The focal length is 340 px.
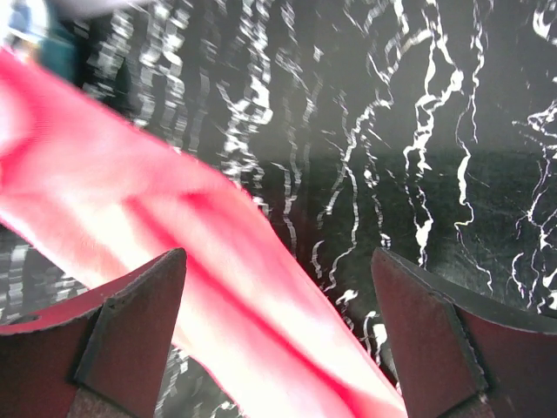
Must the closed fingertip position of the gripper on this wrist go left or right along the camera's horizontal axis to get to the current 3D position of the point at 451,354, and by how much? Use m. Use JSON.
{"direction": "right", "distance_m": 0.043}

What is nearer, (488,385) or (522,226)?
(488,385)

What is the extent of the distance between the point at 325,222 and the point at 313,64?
0.632 feet

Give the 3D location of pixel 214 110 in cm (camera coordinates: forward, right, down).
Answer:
(45.0, -8.9, -13.6)

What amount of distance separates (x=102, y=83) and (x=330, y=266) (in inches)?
17.89

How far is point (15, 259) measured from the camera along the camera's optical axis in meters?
0.55

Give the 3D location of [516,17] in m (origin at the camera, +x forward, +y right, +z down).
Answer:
(0.339, 0.236, -0.196)

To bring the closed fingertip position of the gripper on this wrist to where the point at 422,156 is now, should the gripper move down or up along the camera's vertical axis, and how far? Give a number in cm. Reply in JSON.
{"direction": "up", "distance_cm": 7.8}

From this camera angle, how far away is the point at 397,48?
37.6cm

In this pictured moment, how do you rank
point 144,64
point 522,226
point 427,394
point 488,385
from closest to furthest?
point 488,385
point 427,394
point 522,226
point 144,64

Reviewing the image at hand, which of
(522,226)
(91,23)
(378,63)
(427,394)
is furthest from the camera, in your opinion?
(91,23)

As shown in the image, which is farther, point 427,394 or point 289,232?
point 289,232

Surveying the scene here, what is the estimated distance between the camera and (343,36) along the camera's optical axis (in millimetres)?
401

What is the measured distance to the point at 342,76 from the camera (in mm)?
395

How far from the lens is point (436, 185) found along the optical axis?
344 millimetres

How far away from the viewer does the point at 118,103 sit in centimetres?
51.3

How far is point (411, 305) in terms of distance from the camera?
0.348ft

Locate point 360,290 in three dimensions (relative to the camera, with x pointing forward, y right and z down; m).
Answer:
(0.357, 0.082, 0.081)

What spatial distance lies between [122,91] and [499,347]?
1.875ft

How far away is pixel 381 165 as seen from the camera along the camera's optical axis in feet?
1.20

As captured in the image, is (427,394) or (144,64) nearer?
(427,394)

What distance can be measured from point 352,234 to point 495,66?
223mm

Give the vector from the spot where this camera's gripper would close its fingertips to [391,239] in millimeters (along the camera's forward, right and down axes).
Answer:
(204, 115, 8)

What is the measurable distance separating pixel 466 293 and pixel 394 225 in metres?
0.27

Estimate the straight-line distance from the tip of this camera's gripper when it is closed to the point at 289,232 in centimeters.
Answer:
24.3

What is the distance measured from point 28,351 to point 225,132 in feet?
1.32

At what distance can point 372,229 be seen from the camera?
36.0cm
